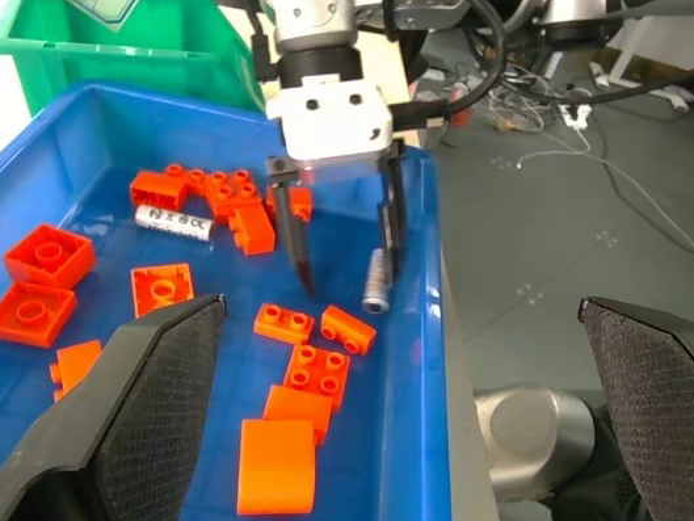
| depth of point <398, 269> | 30.6 cm. |
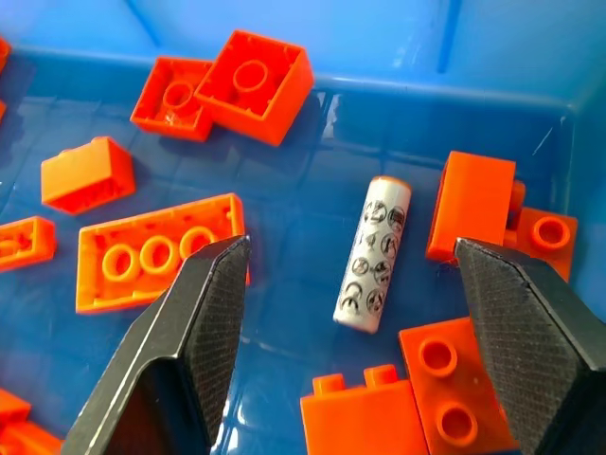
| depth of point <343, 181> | 14.6 cm. |
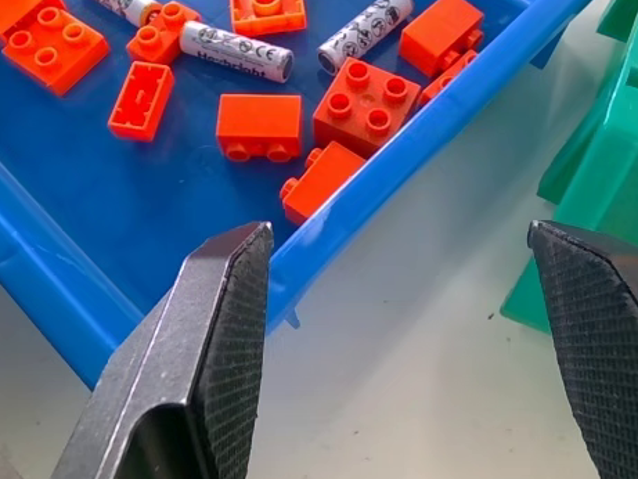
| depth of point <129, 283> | 19.3 cm. |
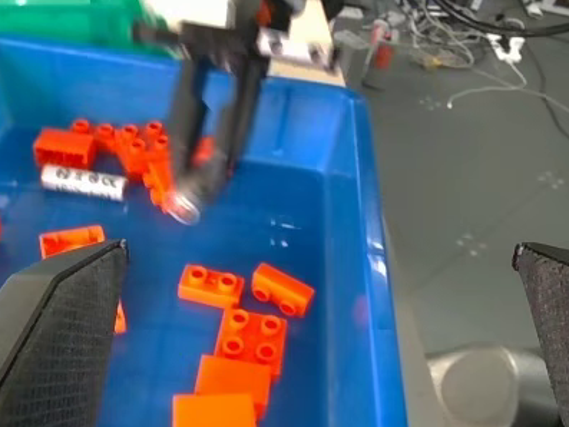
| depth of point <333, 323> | 27.9 cm. |
